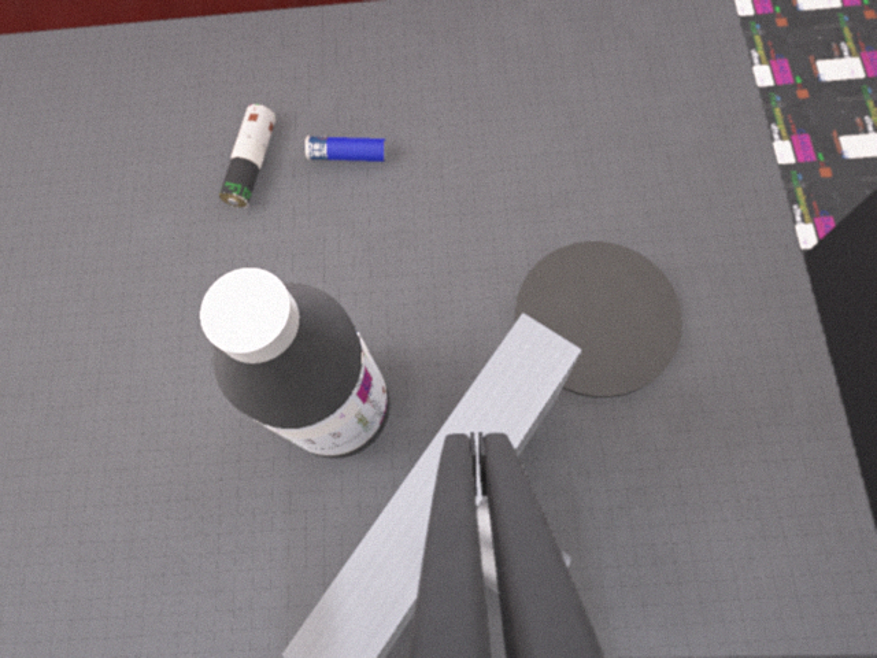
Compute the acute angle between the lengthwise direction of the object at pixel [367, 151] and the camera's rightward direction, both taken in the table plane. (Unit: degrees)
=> 4
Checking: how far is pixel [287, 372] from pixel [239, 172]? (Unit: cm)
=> 20.7
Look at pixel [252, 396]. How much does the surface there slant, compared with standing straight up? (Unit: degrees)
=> 28
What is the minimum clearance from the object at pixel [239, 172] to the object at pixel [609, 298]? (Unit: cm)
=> 17.6
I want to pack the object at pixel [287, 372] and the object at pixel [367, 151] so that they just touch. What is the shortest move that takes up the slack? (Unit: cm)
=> 12.7
